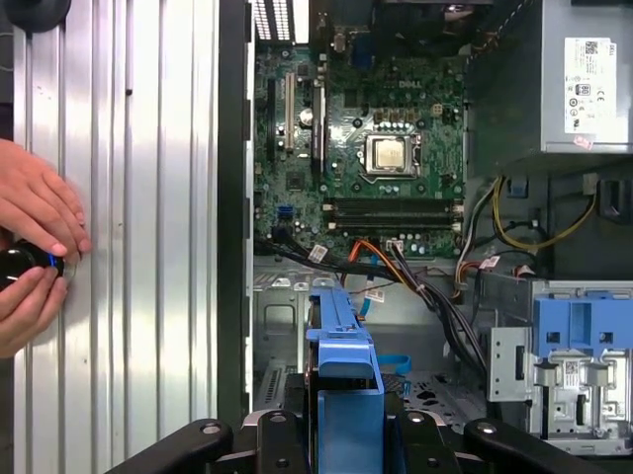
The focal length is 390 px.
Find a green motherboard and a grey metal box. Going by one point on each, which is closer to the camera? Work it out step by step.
Green motherboard: at (390, 167), depth: about 45.5 cm
Grey metal box: at (519, 78), depth: about 35.2 cm
Compare the depths: 35.2 < 45.5
Closer: grey metal box
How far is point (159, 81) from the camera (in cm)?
47.4
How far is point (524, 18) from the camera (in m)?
0.343
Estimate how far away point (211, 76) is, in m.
0.474
